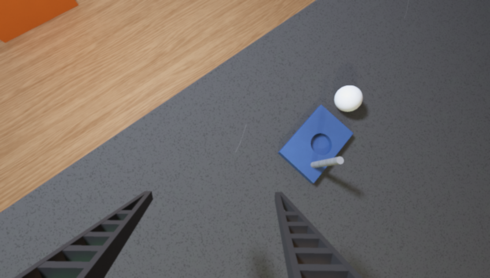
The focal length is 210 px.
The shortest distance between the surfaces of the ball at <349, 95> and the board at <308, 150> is 0.011m.
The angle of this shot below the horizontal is 77°.
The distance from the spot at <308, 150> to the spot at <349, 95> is 0.078m.
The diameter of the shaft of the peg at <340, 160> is 0.007m.
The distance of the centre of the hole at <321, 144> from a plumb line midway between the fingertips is 0.131m.
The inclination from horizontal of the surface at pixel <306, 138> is 0°.
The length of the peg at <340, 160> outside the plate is 0.057m.
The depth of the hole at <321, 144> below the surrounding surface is 0.006m.
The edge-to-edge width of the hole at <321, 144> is 0.026m.
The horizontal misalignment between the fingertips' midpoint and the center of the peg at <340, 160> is 0.112m.
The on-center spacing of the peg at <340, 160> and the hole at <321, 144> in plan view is 0.027m.
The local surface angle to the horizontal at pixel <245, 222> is 0°.
